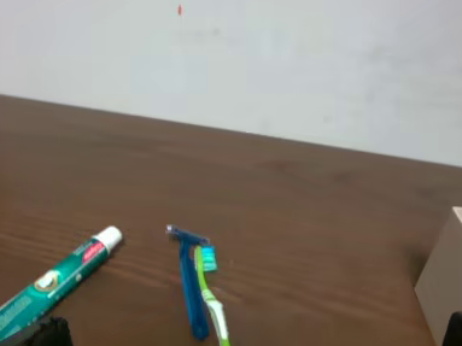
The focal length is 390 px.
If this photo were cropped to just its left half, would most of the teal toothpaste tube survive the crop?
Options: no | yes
yes
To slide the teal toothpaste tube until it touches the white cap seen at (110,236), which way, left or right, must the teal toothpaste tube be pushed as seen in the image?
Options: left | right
right
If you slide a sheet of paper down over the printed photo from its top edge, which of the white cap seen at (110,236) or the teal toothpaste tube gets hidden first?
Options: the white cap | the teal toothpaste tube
the white cap
